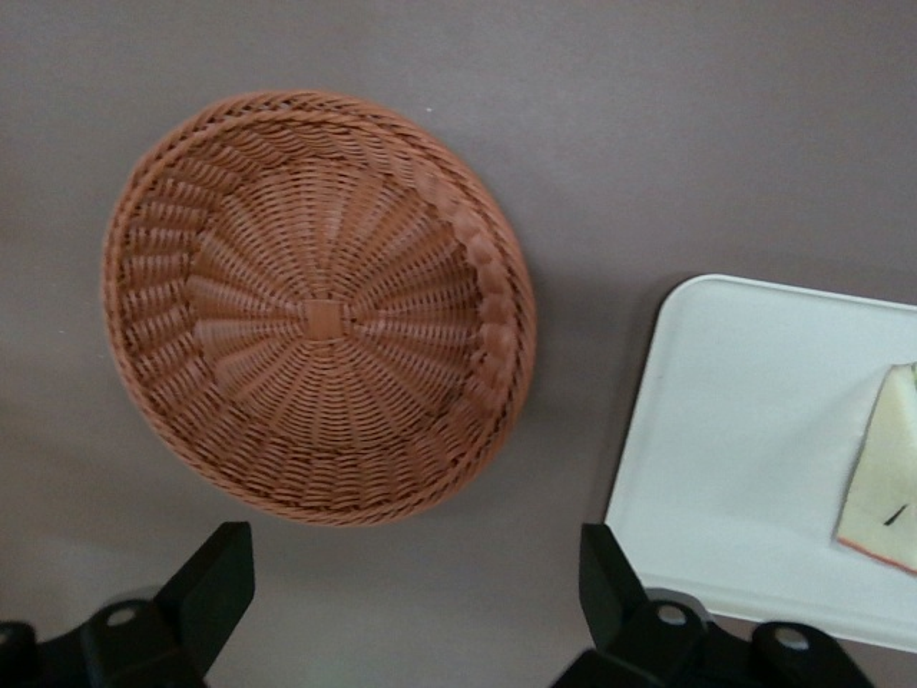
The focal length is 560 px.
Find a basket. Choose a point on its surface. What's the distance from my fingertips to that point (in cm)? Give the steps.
Where the fingertips would meet: pixel (421, 529), depth ~ 16.3 cm
Basket: pixel (320, 307), depth ~ 39.9 cm
Ahead = object depth - fingertip depth = 39.9 - 16.3 = 23.6 cm
Right of the fingertips ~ -9.0 cm
Down from the fingertips ~ -8.4 cm
Straight-line distance = sqrt(ahead**2 + right**2 + down**2) = sqrt(23.6**2 + (-9.0)**2 + (-8.4)**2) = 26.6 cm
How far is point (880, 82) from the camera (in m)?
0.33
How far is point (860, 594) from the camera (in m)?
0.43
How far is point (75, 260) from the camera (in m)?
0.43
